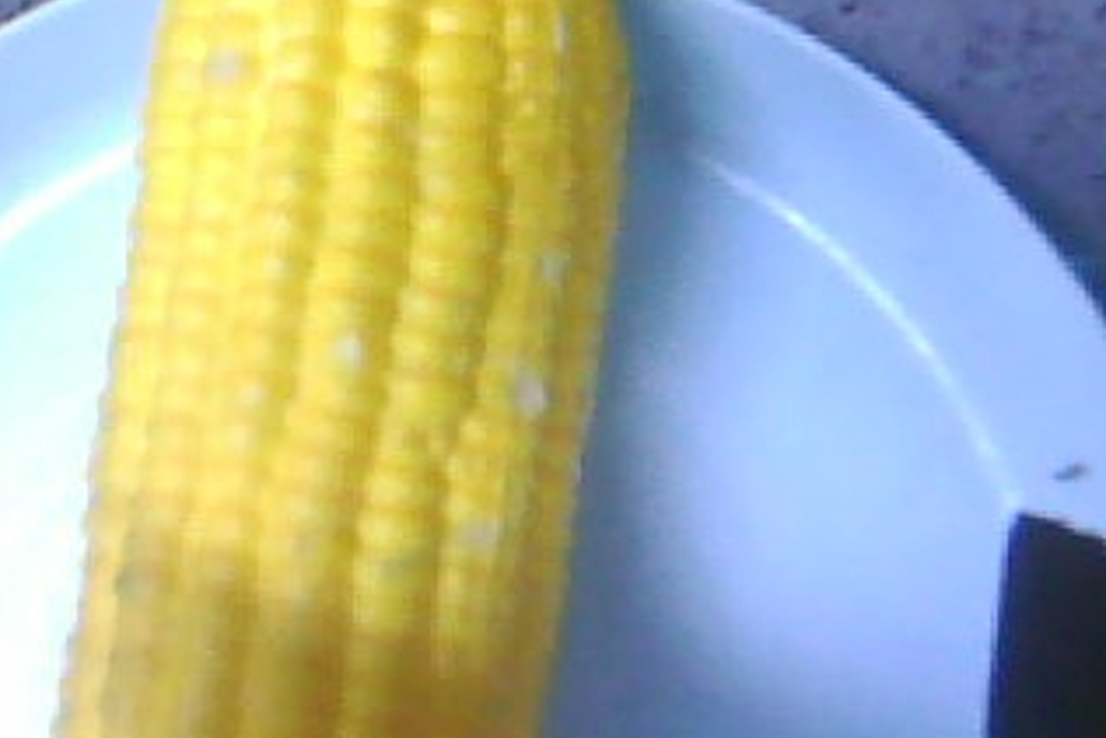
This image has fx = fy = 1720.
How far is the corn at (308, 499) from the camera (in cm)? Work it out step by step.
Actual size ≈ 4.7 cm
Edge pixels: (97, 469), (569, 536)
Size in pixels = √((569 − 97)² + (536 − 469)²) = 477 px
Distance from the camera = focal length × actual size / size in pixels = 1720 × 4.7 / 477 = 16.9 cm
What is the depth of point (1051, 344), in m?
0.185
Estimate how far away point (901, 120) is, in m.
0.187
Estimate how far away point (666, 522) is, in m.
0.200
